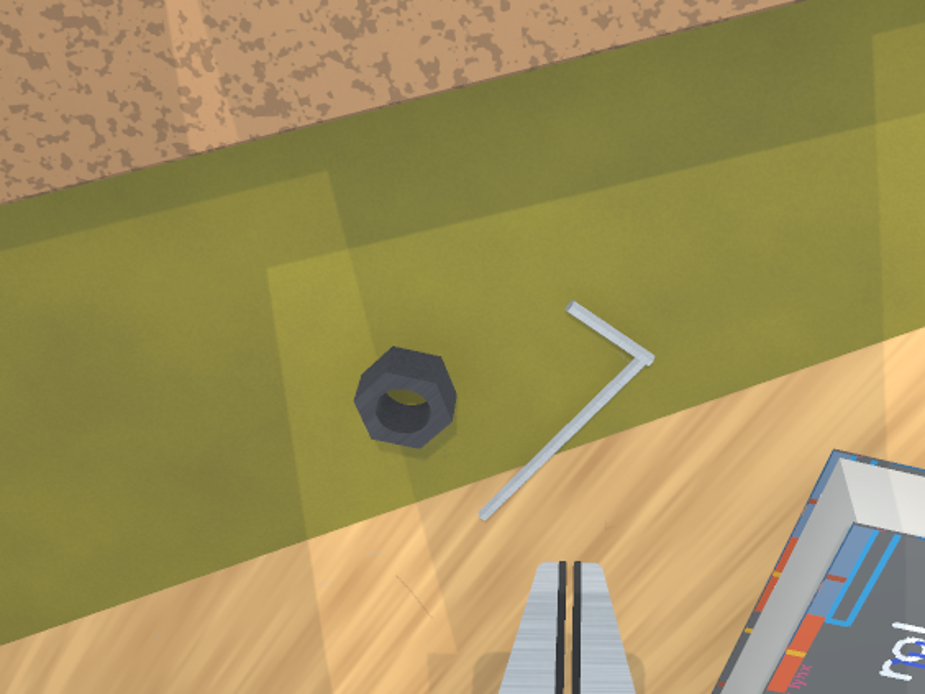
(1) How far should the hand move laterally to line up with the nut at (400, 415) in cm? Round it. Spell it out.
Solution: Left by four centimetres.
(2) How far left or right of the fingertips is the surface at (814, 54) in cm? Round it. Spell it out.
Solution: Right by five centimetres.
(3) Which way is the surface at (325, 77), left or right of the gripper jaws?
Solution: Left.
